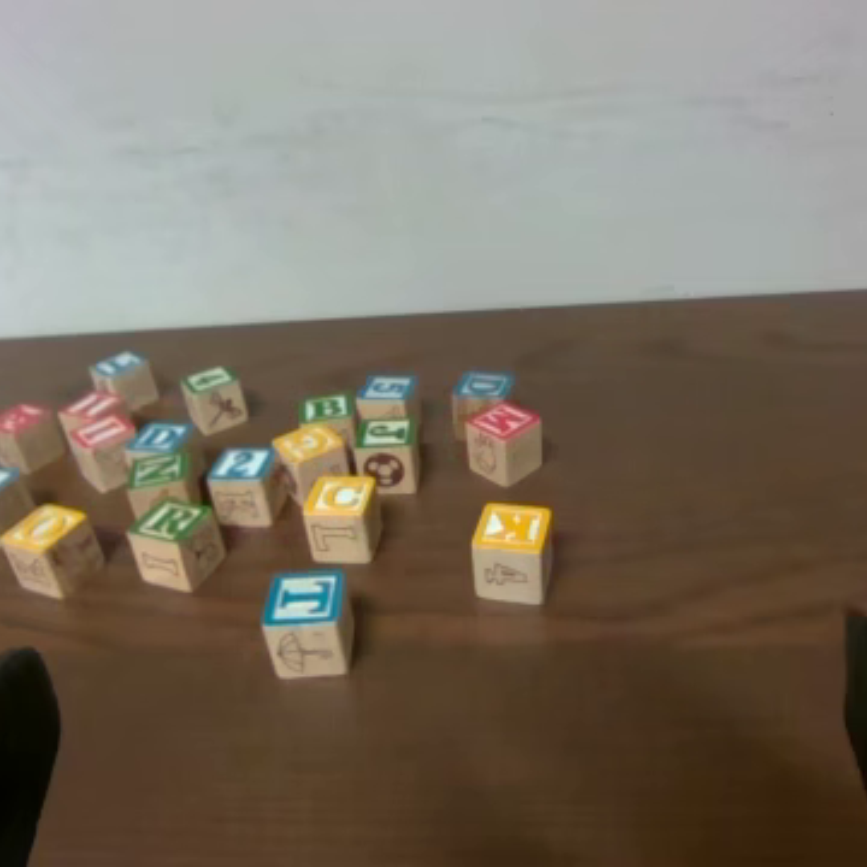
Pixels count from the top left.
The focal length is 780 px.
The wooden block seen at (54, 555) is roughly 3.8 cm across.
